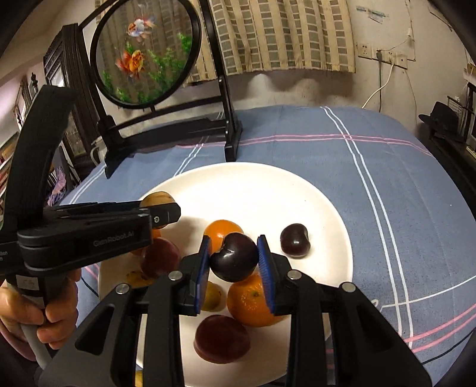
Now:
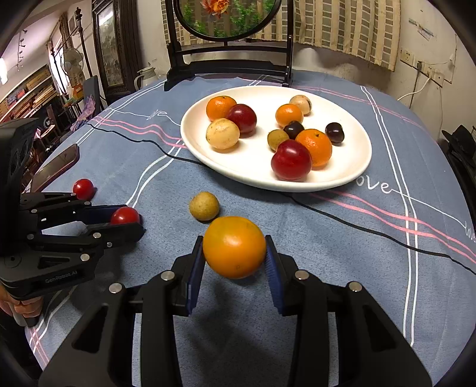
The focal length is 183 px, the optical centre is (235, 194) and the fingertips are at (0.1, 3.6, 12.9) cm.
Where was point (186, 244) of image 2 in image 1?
out of view
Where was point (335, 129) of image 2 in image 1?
[295, 240]
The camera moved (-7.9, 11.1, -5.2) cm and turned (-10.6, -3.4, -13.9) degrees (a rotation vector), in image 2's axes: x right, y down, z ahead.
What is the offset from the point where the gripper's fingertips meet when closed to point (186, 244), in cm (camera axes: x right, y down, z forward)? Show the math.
Match in image 1: out of view, so can't triangulate
Depth ≈ 15.0 cm
Right of the camera ≈ -4.2 cm
Down from the camera ≈ 4.4 cm
Offset = (right, down, depth) - fingertips = (-4.2, 4.4, 15.0) - (0.1, 3.6, 12.9) = (-4.3, 0.8, 2.1) cm
Is that point where the fingertips would close? no
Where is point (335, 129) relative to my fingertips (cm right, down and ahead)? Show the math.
Match in image 1: (295, 240)
Lens distortion: too large to triangulate
Depth ≈ 20.6 cm
Right of the camera ≈ 13.2 cm
Down from the camera ≈ -8.5 cm
Offset = (right, down, depth) - fingertips = (13.2, -8.5, 20.6) - (0.1, 3.6, 12.9) = (13.1, -12.1, 7.7) cm
Is that point where the fingertips would close? no
